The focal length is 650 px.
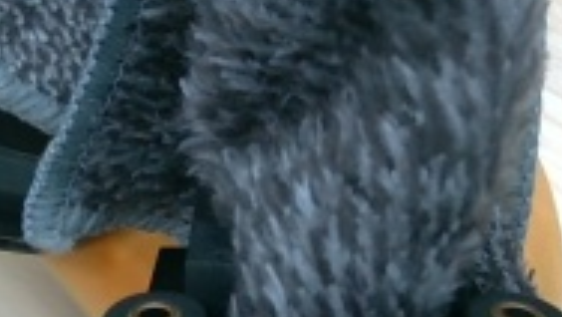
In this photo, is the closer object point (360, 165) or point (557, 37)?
point (360, 165)

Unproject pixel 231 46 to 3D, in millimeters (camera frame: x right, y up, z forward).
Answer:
(-6, 13, 73)

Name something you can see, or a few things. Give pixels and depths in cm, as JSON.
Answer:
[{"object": "grey cloth", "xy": [360, 82], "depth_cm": 7.0}]

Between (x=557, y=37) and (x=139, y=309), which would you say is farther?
(x=557, y=37)

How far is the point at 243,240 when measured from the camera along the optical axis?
0.251 ft

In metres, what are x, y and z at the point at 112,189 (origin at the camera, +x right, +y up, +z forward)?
(-0.027, -0.005, 0.102)

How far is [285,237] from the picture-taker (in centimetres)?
7.3

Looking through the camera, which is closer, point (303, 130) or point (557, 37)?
point (303, 130)

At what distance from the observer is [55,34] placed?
0.314 feet

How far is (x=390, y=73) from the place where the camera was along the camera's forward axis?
0.224 ft

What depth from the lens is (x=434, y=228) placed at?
69mm

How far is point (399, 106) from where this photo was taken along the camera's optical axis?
68 millimetres

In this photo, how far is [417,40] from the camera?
2.62 inches

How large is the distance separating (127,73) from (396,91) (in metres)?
0.038

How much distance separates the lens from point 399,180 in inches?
2.68

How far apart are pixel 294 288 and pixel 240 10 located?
0.031m
